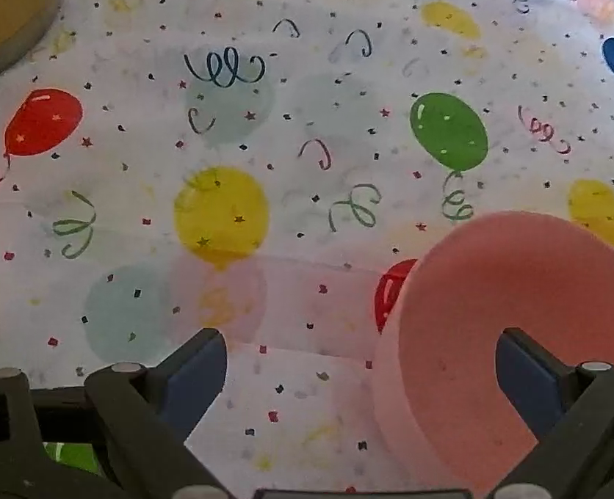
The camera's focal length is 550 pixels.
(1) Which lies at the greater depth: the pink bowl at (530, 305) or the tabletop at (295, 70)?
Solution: I think the tabletop.
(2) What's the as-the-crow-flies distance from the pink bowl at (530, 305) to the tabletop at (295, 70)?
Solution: 16.8 centimeters or so.
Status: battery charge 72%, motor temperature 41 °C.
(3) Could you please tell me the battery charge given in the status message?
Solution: 72%
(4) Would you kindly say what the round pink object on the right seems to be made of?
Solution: It seems to be made of smooth plastic.
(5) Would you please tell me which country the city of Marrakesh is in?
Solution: Morocco
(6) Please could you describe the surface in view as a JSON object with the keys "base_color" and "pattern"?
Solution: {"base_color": "white", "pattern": "balloons, curly streamers and confetti"}
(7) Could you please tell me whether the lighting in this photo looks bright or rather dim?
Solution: The lighting looks rather dim, with soft shadows over the scene.
